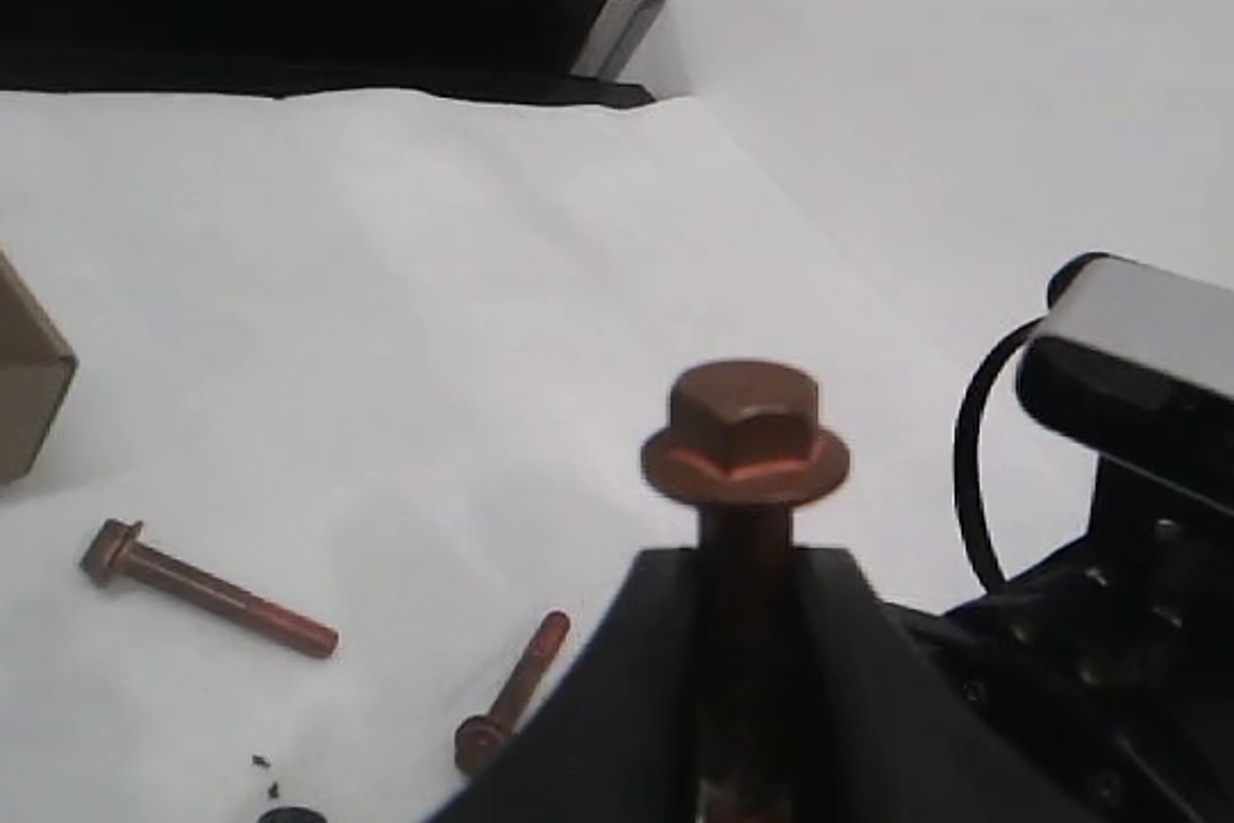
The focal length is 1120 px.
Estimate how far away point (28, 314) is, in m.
0.31
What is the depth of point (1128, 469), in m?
0.18
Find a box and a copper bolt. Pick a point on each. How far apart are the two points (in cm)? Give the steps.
Box: pixel (37, 362), depth: about 29.8 cm
Copper bolt: pixel (114, 555), depth: about 31.3 cm
Offset in the image plane: about 5.5 cm
Depth offset = 31.3 - 29.8 = 1.5 cm
Distance = sqrt(offset in the image plane^2 + depth offset^2) = sqrt(5.5^2 + 1.5^2) = 5.7 cm
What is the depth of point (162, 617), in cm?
32.0
